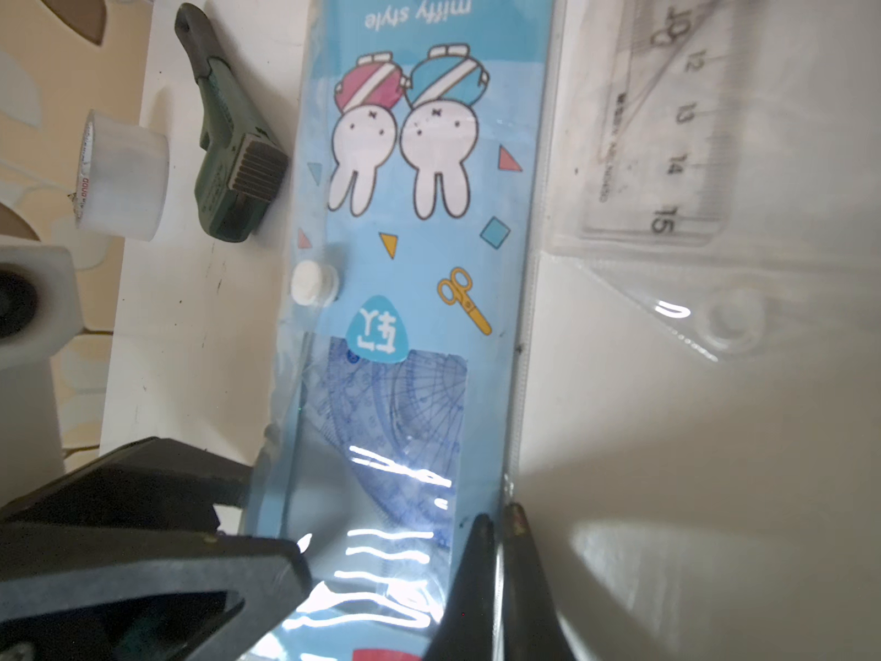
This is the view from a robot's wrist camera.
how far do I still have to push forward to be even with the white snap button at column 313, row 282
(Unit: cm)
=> That'd be 5.0 centimetres.
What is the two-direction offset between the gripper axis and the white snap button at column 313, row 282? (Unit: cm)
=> Move the gripper 5.9 centimetres left and 4.5 centimetres up.
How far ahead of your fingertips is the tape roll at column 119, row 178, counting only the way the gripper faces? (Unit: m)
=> Around 0.249 metres forward.
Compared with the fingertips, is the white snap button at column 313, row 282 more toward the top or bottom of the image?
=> The white snap button at column 313, row 282 is nearer the top of the image than the fingertips.
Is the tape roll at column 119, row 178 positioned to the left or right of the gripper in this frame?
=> Left for the tape roll at column 119, row 178.
